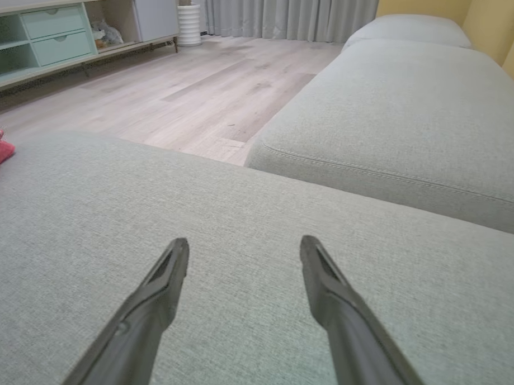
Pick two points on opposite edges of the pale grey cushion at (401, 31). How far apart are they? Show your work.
True size ≈ 55.7 cm
Edges: (354, 33), (462, 30)
Apparent size = √((462 − 354)² + (33 − 30)²) = 108 px
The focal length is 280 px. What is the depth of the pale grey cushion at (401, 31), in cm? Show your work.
Distance = focal length × true size ÷ apparent size = 280 × 55.7 ÷ 108 = 144.4 cm
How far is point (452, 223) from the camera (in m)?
0.275
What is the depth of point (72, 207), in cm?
28.1
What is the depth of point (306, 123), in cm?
49.4
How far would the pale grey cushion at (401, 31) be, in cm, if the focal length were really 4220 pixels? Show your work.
Distance = focal length × true size ÷ apparent size = 4220 × 55.7 ÷ 108 = 2176.4 cm
